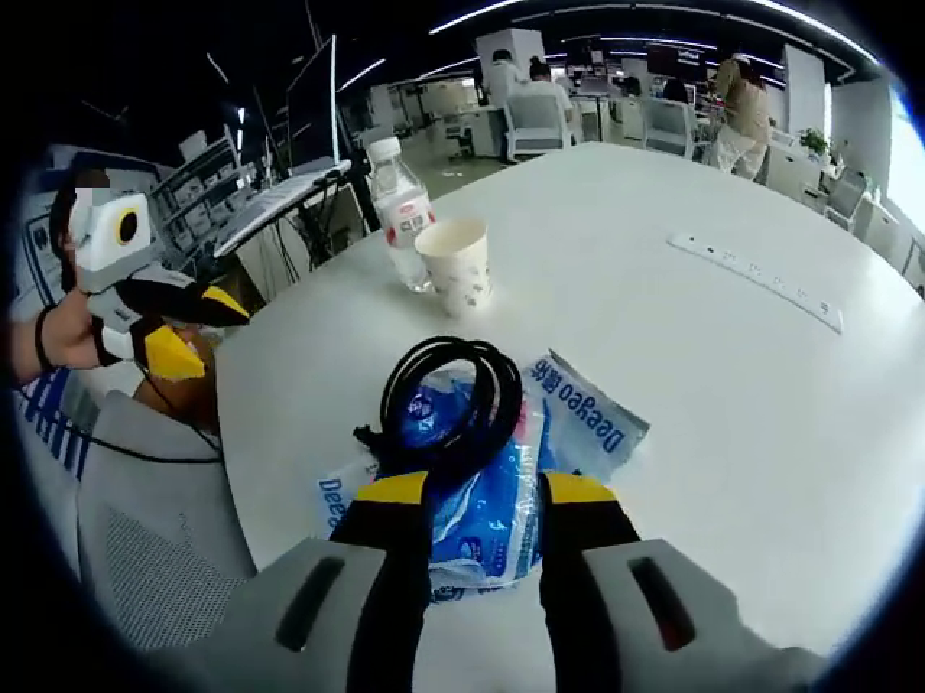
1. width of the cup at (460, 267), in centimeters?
around 5.0 centimeters
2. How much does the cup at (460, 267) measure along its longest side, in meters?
around 0.099 meters
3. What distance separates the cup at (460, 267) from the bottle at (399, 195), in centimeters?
around 10.1 centimeters
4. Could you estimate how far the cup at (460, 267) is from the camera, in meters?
around 0.253 meters
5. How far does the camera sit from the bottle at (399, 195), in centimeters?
around 26.8 centimeters
